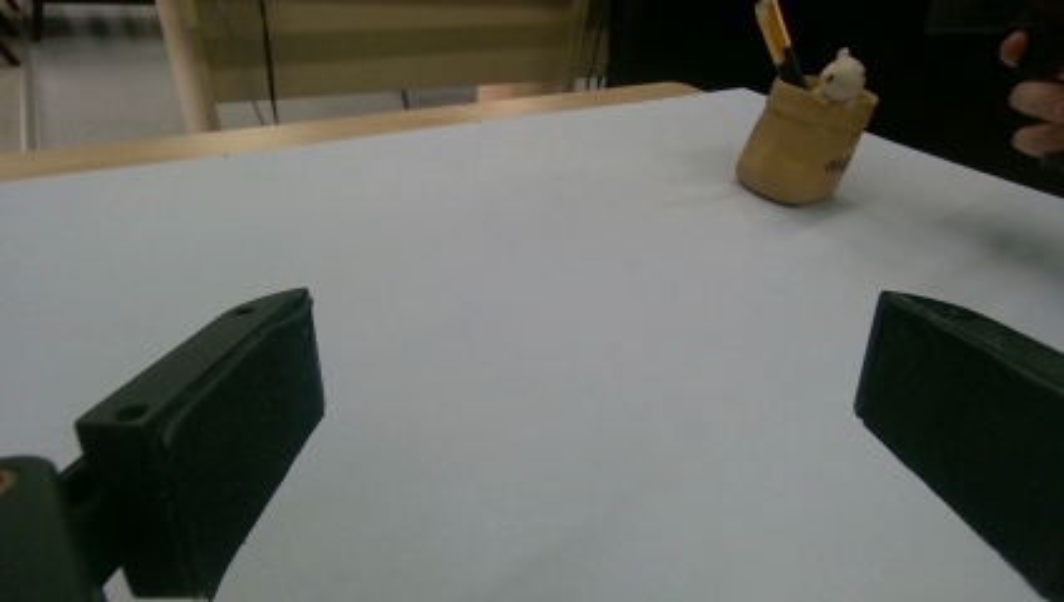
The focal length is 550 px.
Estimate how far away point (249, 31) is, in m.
1.324
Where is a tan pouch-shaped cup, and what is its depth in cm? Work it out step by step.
Pixel: (799, 149)
Edge pixels: (760, 118), (849, 159)
Apparent size = √((849 − 760)² + (159 − 118)²) = 98 px
Real size ≈ 6.9 cm
Distance = focal length × real size ÷ apparent size = 550 × 6.9 ÷ 98 = 38.7 cm
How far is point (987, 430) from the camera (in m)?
0.072
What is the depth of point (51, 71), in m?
2.333
